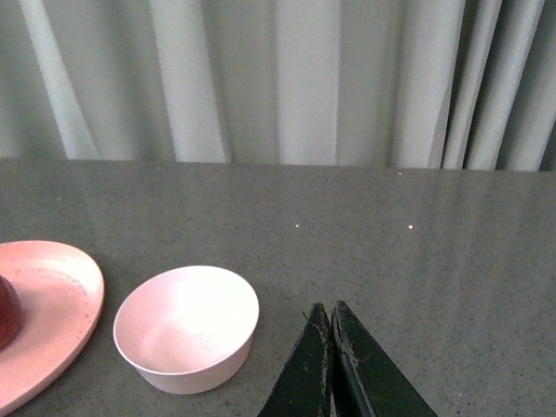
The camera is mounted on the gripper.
Q1. Range to point (470, 169)? Use m.
A1. Close to 0.696 metres.

Q2. Which of point (79, 150) and point (525, 132) is the camera farther from?
A2. Looks like point (79, 150).

Q3. Which of point (478, 98) and point (122, 269) is at the greater distance from the camera?
A3. Point (478, 98) is deeper.

Q4. Not the pixel distance, the real one: how far is point (122, 269) from point (341, 111)? Use m.
A4. About 0.381 metres apart.

Q5. How far do you reckon point (525, 132) is from point (79, 150)? Use m.
A5. ~0.726 metres

Q6. What's the range from the camera to point (309, 180)? Use m.
A6. Estimated at 0.675 metres.

Q7. Less than 0.39 metres between the lens and point (341, 111)?
A7. No.

Q8. Kindly provide the distance between point (478, 98) and point (309, 180). Use m.
A8. That's roughly 0.278 metres.

